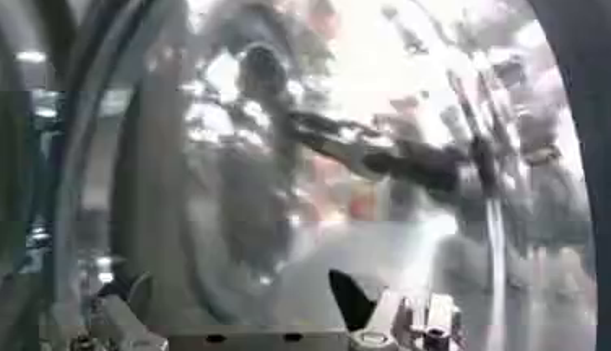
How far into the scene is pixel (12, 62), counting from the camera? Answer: About 43.8 cm.
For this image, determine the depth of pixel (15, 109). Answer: 44.4 cm.
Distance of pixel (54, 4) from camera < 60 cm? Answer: Yes
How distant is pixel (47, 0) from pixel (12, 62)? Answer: My estimate is 6.8 cm.
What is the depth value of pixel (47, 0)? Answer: Roughly 45.9 cm.
